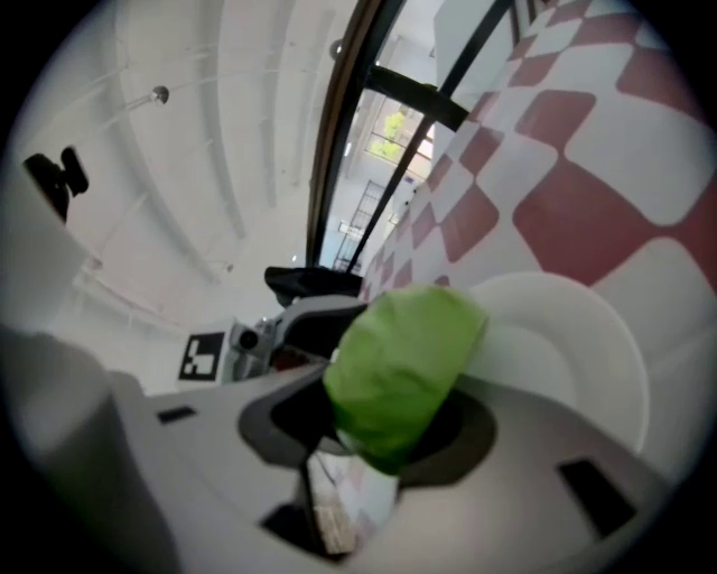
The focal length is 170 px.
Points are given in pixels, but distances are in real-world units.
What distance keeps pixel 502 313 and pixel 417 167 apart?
7249mm

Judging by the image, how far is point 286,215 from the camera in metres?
4.721

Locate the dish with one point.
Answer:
(582, 335)

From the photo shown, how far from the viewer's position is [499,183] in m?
0.118

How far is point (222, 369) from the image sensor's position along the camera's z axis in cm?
11.3

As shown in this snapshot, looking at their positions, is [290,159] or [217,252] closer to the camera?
[217,252]

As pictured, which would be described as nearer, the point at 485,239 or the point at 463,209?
the point at 485,239

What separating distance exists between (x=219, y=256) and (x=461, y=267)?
15.361ft

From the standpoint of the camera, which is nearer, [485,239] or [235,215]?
[485,239]

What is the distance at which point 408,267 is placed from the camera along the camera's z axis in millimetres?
265

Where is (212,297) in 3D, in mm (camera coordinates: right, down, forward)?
(-3613, 374, 3284)

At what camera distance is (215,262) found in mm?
3099

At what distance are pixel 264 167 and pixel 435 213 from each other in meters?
5.182

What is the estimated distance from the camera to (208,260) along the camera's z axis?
288.9 centimetres

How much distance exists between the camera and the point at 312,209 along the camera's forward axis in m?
0.559

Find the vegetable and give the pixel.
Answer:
[402, 360]

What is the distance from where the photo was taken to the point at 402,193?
618.0cm

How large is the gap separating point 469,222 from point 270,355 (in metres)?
0.238

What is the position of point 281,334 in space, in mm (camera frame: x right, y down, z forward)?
(-80, 52, 155)
